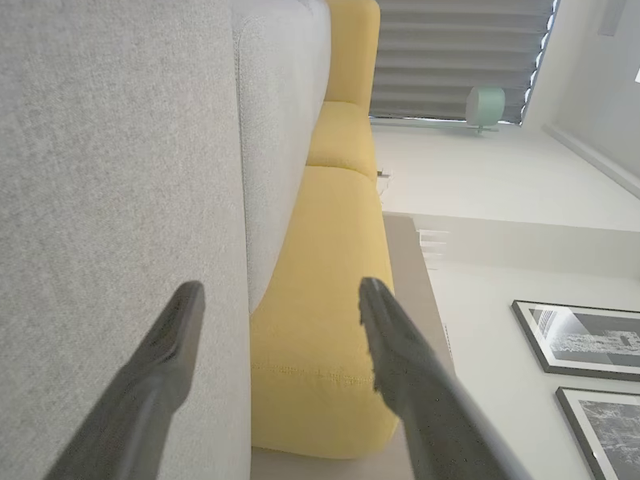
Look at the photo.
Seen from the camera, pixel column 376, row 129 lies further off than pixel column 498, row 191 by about ninety-nine centimetres.
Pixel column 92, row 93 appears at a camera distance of fourteen centimetres.
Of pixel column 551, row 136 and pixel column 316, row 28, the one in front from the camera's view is pixel column 316, row 28.
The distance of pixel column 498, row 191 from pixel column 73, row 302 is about two hundred fifty-seven centimetres.
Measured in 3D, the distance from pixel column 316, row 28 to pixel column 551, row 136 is two hundred eighty-seven centimetres.
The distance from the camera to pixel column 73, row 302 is fourteen centimetres.
